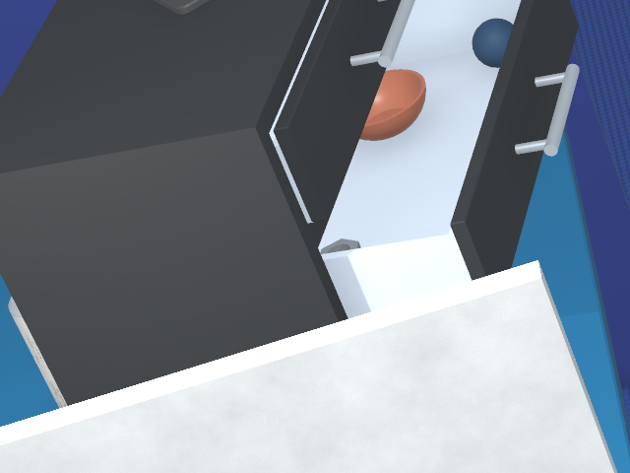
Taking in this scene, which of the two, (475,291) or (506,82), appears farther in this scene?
(506,82)

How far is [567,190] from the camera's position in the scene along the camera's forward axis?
89.12 inches

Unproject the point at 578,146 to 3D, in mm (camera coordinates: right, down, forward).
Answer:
(298, -102, 2885)

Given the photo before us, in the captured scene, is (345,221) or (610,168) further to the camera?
(610,168)

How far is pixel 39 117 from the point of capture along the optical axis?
1.975 m

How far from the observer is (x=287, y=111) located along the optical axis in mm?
1884

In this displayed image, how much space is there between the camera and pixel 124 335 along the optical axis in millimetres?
1990

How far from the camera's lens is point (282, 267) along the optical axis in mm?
1912

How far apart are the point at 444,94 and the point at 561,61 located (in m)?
0.111

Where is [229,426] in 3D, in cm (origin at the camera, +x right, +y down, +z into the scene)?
(-5.3, 11.7, 158.0)

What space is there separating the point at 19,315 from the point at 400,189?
1.135 feet

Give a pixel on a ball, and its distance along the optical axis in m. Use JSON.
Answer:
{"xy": [491, 41], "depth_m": 2.195}

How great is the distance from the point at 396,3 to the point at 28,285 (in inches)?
15.58

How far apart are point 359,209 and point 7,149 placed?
319mm

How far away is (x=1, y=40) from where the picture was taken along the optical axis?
279.9 centimetres

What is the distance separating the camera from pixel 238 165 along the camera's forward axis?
6.115 feet

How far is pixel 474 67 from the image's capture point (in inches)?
88.15

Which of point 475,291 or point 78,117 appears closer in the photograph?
point 475,291
